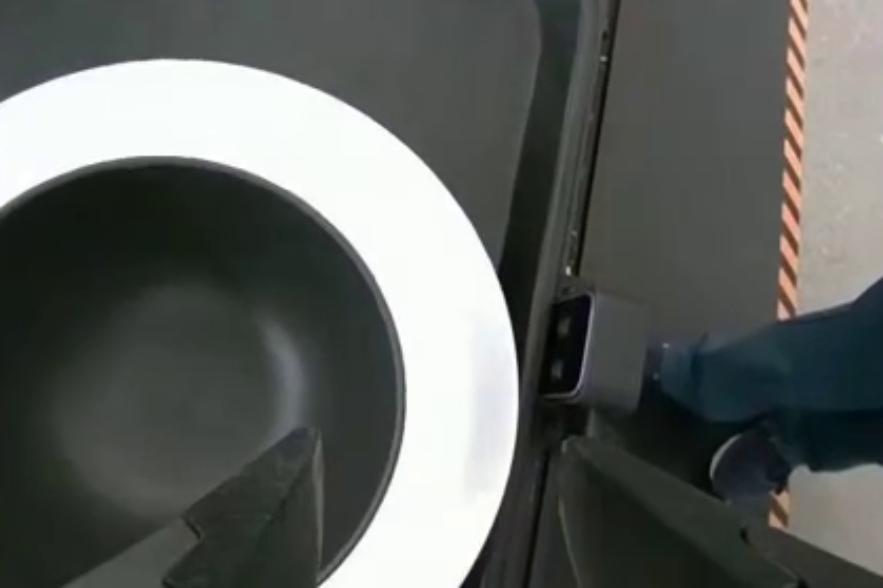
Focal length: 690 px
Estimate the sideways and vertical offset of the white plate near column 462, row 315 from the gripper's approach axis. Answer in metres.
Go 0.023 metres to the right and 0.032 metres down.
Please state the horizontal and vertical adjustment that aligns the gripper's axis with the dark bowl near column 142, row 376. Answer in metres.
In the gripper's own frame, pointing the fingers straight at the dark bowl near column 142, row 376 calls for a shift of 0.104 metres to the left and 0.049 metres down.
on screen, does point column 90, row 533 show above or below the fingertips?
In the photo, point column 90, row 533 is below the fingertips.
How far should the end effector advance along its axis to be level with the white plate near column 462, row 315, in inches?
6.9 inches more.
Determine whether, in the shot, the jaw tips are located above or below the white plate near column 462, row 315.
The jaw tips appear below the white plate near column 462, row 315 in the shot.
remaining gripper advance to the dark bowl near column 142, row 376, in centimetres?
Estimated 15.0 centimetres.
